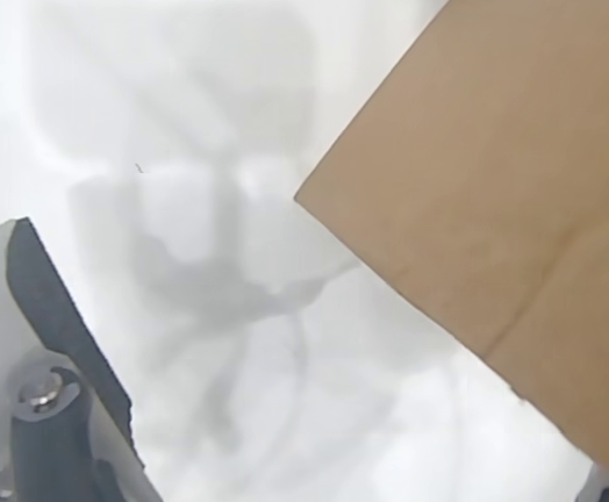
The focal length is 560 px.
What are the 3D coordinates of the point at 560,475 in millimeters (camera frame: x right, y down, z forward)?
(102, 90, 213)

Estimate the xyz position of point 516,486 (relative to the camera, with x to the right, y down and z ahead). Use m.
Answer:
(0.082, 0.091, 0.209)

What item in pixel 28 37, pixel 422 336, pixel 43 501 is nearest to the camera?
pixel 43 501

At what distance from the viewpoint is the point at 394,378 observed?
185 mm

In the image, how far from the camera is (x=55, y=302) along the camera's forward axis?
0.296 feet

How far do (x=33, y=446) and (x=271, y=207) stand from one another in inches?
3.93

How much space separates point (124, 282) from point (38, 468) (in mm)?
90

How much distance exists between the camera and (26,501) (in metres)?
0.07

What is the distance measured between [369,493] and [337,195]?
11.2 cm

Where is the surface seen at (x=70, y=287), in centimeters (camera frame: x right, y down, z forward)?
(-6.3, 1.0, 15.5)

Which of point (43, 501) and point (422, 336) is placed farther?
point (422, 336)

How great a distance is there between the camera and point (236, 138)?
15.4 centimetres

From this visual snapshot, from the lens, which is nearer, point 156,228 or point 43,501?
point 43,501

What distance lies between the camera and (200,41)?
14.6 cm

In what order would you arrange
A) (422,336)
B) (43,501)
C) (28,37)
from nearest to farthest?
1. (43,501)
2. (28,37)
3. (422,336)

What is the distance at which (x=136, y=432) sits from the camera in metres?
0.17

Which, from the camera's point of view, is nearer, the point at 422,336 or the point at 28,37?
the point at 28,37

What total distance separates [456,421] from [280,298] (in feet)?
0.27

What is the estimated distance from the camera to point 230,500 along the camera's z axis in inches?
7.14

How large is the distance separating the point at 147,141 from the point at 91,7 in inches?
1.36

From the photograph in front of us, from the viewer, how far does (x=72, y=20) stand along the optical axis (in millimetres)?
139

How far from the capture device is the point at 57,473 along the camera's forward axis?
7.1 cm
